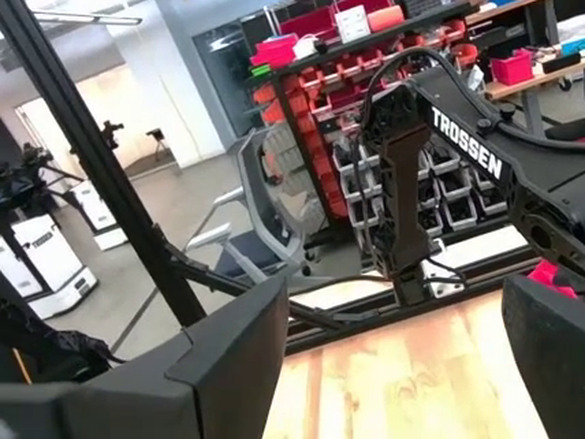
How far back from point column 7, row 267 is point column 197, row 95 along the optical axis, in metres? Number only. 1.53
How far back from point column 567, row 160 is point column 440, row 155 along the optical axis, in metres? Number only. 1.92
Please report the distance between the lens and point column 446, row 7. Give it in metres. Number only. 1.99
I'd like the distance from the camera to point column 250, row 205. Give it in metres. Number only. 2.31
